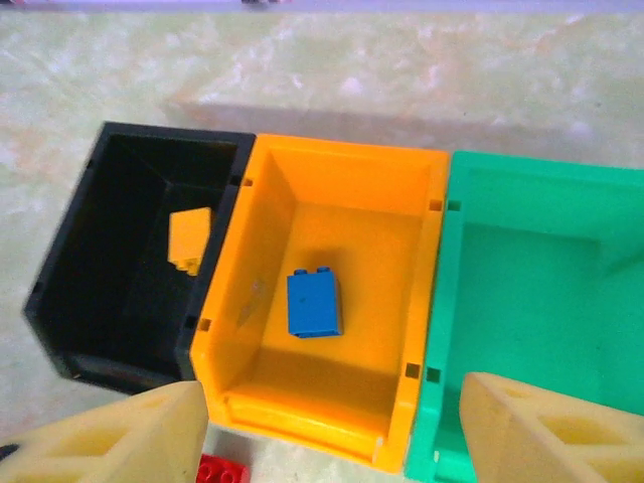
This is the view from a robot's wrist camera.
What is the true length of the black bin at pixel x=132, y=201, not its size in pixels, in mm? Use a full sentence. The object referred to as the black bin at pixel x=132, y=201 is roughly 183 millimeters long.
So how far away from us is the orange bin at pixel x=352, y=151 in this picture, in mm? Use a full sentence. The z-distance from the camera to the orange bin at pixel x=352, y=151 is 235 millimeters.
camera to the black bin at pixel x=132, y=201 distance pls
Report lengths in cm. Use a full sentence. The distance between the lens and the black bin at pixel x=132, y=201 is 30.6 centimeters.
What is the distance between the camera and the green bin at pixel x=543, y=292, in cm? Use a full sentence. The distance between the lens and the green bin at pixel x=543, y=292 is 26.1 centimeters.
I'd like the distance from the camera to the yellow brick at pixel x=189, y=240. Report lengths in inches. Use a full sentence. The range from the camera to the yellow brick at pixel x=189, y=240 is 11.3 inches.
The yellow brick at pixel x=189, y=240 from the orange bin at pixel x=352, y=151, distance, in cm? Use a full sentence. The orange bin at pixel x=352, y=151 lies at a distance from the yellow brick at pixel x=189, y=240 of about 13.7 centimeters.
